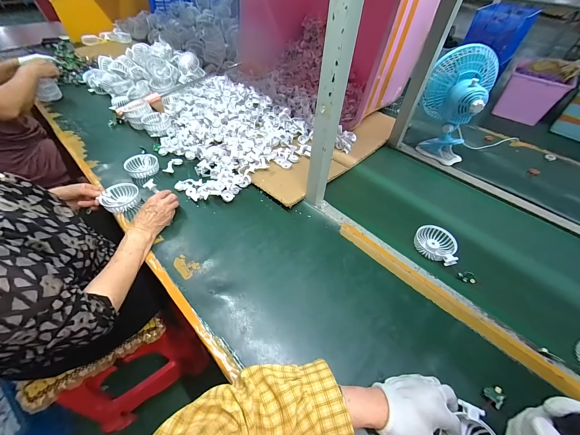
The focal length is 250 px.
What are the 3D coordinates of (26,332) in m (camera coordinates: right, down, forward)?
(-0.381, 0.166, 0.358)

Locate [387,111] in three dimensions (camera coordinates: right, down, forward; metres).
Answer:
(0.417, -0.455, 1.064)

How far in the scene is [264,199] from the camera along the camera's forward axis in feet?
2.258

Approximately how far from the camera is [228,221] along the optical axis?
64.0cm

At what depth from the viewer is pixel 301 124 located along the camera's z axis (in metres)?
0.825

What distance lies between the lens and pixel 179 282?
1.719 feet

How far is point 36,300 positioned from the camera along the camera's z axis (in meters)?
0.364

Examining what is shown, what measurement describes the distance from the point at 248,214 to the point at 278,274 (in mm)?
190

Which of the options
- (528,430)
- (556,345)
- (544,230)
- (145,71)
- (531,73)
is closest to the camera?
(528,430)

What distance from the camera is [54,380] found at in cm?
59.4

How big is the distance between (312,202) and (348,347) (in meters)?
0.348

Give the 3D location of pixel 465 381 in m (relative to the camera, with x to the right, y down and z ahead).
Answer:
(0.297, 0.277, 0.420)

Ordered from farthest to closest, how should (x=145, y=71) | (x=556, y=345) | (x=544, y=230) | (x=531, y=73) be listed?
(x=531, y=73), (x=145, y=71), (x=544, y=230), (x=556, y=345)

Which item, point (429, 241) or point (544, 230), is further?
point (544, 230)

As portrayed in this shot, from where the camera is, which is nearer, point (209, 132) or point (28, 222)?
point (28, 222)

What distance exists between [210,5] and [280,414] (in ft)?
5.143

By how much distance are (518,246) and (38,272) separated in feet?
4.128

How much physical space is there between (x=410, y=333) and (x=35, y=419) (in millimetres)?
1105

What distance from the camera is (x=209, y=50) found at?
1083 mm

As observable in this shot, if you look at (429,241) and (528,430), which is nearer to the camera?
(528,430)

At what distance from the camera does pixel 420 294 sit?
522 mm

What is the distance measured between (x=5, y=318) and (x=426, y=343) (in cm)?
66.2

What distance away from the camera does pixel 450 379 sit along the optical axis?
1.394ft
